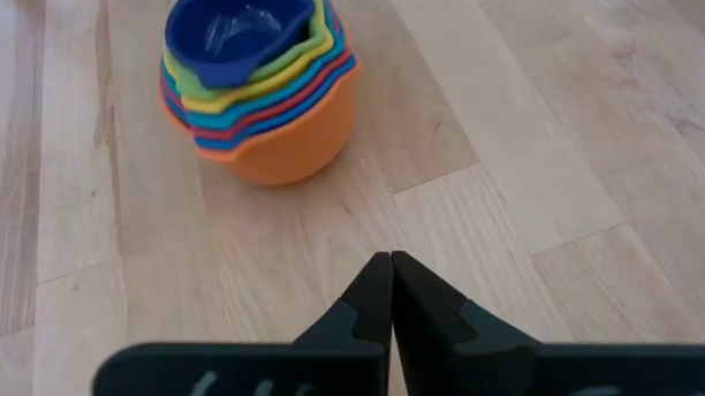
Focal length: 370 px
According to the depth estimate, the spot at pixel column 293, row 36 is 13.5 centimeters from the camera.
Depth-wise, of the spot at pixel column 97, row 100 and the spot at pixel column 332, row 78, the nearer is the spot at pixel column 332, row 78.
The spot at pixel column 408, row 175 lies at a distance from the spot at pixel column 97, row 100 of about 19.8 centimeters.
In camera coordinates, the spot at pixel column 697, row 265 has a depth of 15.4 centimeters.
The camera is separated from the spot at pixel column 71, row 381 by 16.4 centimeters.
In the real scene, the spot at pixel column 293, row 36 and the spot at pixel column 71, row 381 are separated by 17.8 centimeters, point to point.
